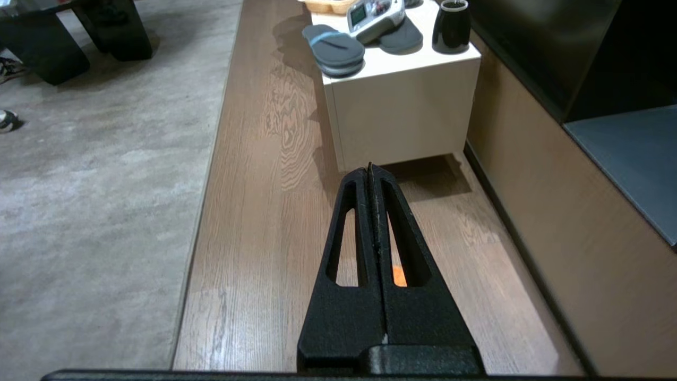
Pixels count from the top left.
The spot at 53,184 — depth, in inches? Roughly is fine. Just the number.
51

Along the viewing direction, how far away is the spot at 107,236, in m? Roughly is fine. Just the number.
1.09

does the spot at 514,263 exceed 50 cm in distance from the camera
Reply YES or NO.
YES

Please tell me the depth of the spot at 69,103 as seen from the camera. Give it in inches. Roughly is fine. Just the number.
67

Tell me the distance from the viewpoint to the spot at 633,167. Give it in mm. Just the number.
585

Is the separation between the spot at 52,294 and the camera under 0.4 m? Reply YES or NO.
NO

